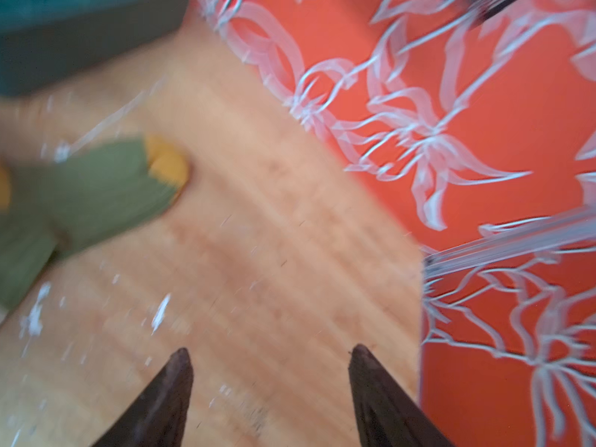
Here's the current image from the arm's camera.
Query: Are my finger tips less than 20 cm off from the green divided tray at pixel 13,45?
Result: no
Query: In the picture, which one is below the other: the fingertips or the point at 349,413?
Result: the point at 349,413
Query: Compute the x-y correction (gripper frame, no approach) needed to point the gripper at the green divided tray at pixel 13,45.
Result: left by 20.3 cm; up by 11.2 cm
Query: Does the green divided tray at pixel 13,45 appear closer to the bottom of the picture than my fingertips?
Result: no
